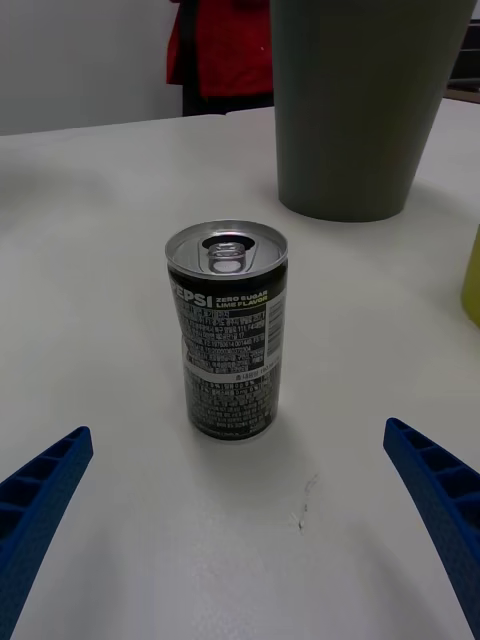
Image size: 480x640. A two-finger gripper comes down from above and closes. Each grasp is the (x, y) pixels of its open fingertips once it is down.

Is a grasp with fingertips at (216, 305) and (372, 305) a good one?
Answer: No

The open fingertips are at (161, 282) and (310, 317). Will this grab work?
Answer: Yes

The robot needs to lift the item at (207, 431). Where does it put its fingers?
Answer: [[147, 305], [305, 305]]

